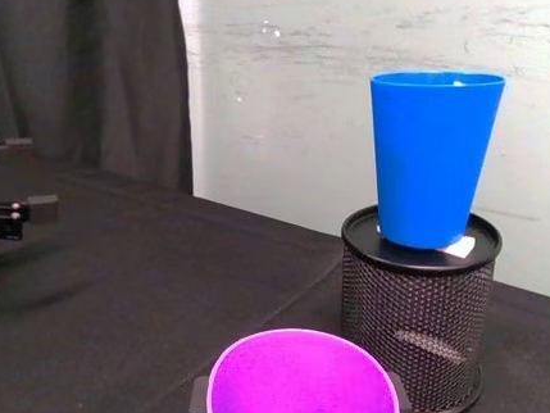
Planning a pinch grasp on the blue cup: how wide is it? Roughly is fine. roughly 51 millimetres
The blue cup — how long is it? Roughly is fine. roughly 96 millimetres
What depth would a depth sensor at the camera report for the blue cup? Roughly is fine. roughly 232 millimetres
